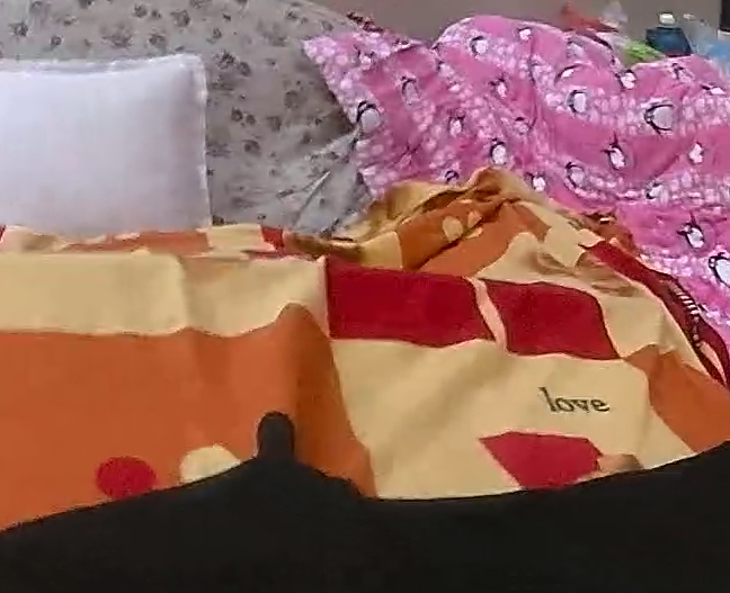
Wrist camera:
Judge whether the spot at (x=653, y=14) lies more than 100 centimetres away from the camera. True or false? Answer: True.
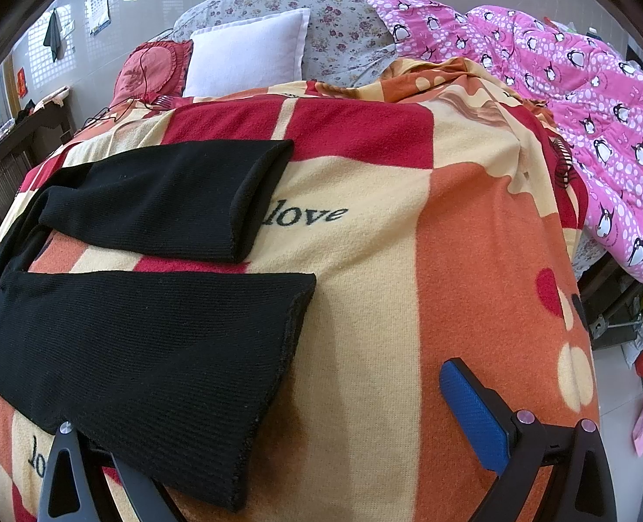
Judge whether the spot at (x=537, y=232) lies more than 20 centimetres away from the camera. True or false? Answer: False.
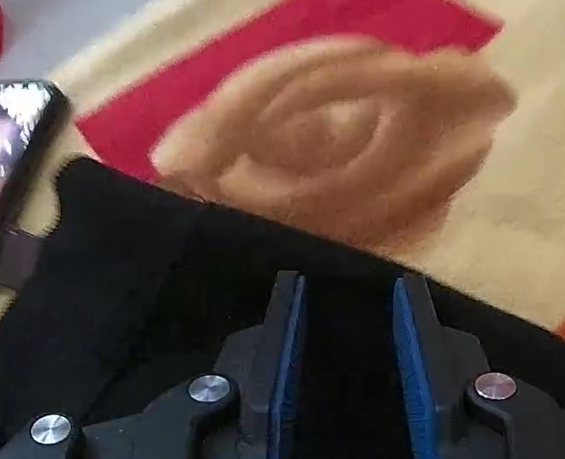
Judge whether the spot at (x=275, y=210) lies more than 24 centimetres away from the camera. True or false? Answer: False.
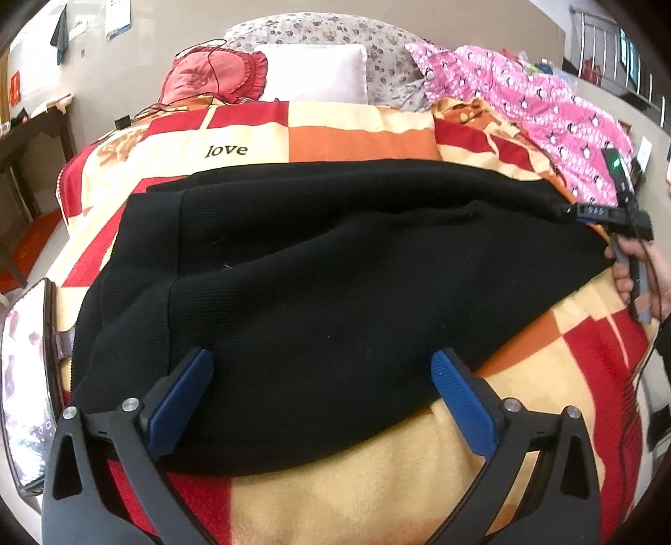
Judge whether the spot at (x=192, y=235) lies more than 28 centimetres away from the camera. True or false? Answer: False.
